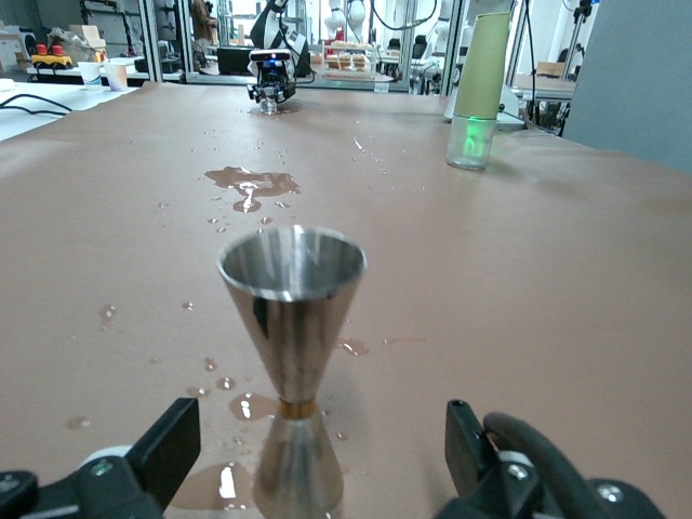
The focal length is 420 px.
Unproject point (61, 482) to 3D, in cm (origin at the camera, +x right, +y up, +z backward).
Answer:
(-7.4, -5.6, -10.7)

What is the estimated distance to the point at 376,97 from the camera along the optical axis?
1.578m

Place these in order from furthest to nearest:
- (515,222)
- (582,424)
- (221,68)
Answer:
(221,68) > (515,222) > (582,424)

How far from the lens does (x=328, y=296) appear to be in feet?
0.403

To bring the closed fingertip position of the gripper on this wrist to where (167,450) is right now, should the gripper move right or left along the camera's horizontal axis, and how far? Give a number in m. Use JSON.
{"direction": "left", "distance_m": 0.044}

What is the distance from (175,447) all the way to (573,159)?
2.930 feet

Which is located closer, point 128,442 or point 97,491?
point 97,491

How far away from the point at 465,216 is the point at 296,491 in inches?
15.68

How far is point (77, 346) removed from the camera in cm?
26.5

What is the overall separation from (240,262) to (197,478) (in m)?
0.117

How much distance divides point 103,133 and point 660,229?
93.7 centimetres

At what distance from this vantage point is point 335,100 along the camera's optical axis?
1450 millimetres

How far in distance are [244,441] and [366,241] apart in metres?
0.258

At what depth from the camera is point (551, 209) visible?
553 millimetres

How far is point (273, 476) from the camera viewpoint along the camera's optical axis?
192mm

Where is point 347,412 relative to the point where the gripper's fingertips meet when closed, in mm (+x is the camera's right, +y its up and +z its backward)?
(9, -20, -68)

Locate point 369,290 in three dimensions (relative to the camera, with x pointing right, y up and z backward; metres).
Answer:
(0.017, -0.022, -0.349)

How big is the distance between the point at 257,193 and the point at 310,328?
1.472ft

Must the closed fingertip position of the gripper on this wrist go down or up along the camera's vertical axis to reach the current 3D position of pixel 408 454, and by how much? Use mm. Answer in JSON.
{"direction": "down", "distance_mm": 34}

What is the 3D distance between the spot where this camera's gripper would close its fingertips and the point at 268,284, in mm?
60

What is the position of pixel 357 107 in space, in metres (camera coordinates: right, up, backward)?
(0.025, 0.491, -1.314)

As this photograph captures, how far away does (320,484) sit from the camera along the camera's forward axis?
0.193 m

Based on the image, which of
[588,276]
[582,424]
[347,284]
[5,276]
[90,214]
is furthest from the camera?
[90,214]

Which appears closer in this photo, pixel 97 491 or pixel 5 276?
pixel 97 491

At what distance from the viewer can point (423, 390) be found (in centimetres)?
24.9

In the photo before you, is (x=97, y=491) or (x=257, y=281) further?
(x=257, y=281)

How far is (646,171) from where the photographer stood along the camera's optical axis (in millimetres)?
770
